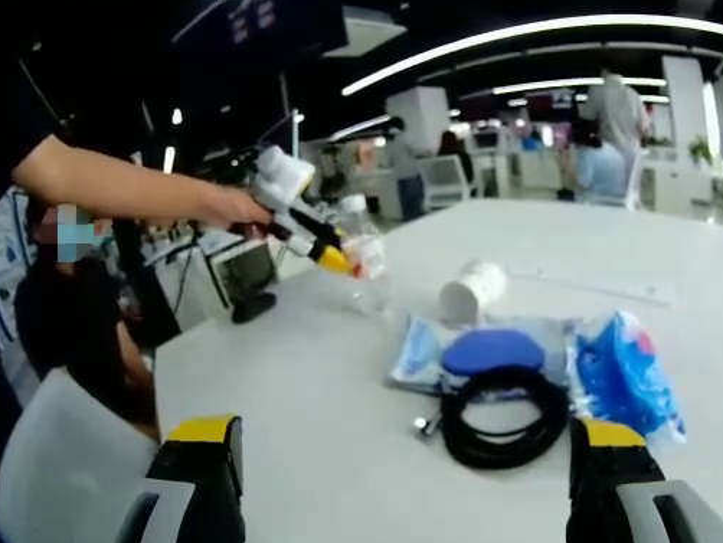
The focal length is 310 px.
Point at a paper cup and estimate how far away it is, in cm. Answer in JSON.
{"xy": [478, 285], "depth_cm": 34.8}
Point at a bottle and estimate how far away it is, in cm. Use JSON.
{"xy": [363, 242], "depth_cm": 41.7}
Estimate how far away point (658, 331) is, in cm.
27.3
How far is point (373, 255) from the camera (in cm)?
42.2
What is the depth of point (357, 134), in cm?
494.3
